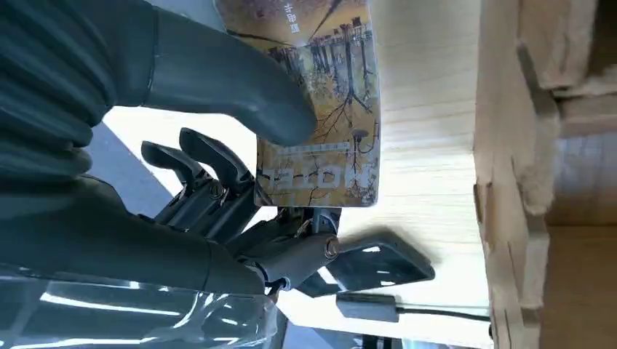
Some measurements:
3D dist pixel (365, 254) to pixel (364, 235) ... 2 cm
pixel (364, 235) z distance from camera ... 25 cm
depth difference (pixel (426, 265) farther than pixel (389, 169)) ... 7 cm
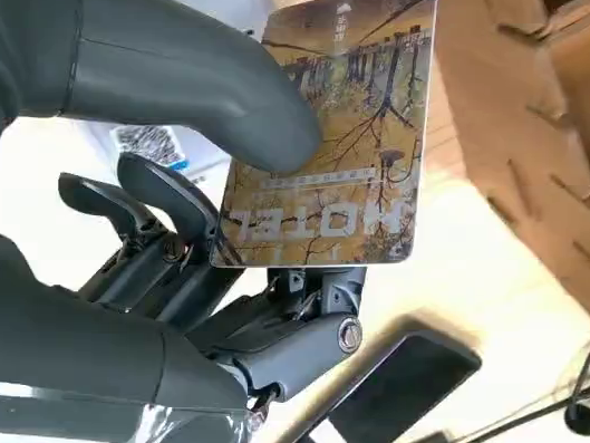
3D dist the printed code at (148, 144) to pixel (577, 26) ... 17 cm
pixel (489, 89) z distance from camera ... 18 cm
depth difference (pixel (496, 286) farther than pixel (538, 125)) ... 15 cm
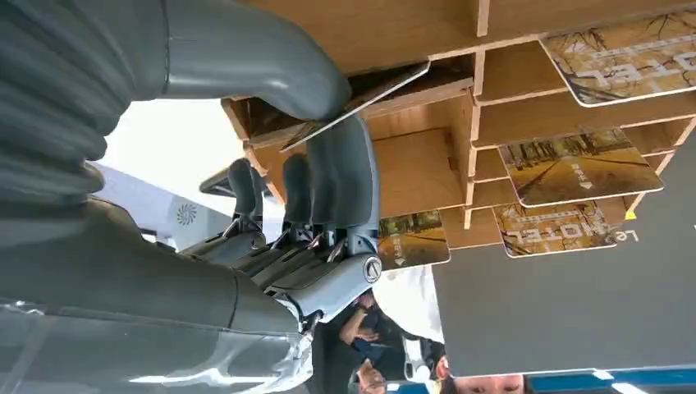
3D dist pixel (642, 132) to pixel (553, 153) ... 6 cm
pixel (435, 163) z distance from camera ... 22 cm
